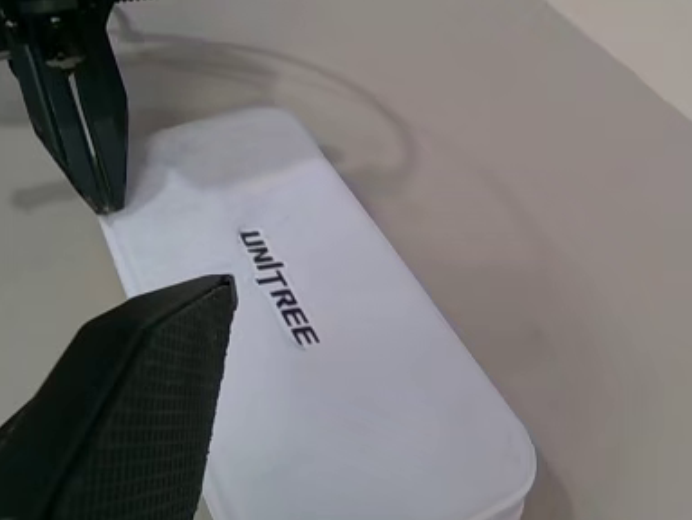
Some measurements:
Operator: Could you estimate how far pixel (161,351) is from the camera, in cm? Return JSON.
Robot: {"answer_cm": 7.9}
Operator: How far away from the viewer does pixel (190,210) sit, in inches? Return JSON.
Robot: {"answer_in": 10.9}
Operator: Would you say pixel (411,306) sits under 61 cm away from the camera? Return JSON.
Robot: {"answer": true}
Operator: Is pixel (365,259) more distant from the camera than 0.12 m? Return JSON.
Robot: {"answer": true}
